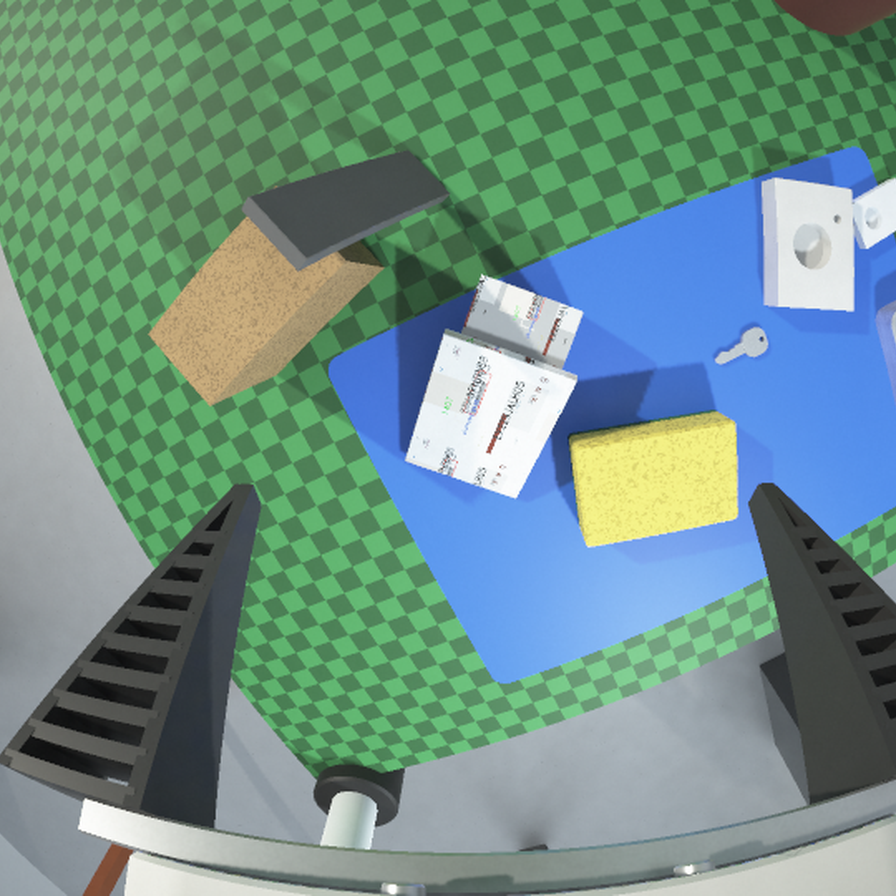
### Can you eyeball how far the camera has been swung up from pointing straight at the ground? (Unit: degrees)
17°

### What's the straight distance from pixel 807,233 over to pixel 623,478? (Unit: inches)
8.9 inches

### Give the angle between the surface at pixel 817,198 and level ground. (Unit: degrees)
0°

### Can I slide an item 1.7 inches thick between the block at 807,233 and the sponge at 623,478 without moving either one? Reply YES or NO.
YES

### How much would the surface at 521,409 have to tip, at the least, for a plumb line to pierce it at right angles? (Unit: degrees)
25°

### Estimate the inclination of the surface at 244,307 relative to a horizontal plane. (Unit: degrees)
0°

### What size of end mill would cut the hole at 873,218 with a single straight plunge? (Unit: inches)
0.7 inches

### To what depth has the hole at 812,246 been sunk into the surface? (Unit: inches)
0.5 inches

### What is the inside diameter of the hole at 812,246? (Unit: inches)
1.3 inches

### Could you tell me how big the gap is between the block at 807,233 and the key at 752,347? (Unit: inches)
0.7 inches

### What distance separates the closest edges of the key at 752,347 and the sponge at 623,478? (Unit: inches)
1.3 inches

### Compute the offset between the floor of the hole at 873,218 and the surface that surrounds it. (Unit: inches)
0.2 inches

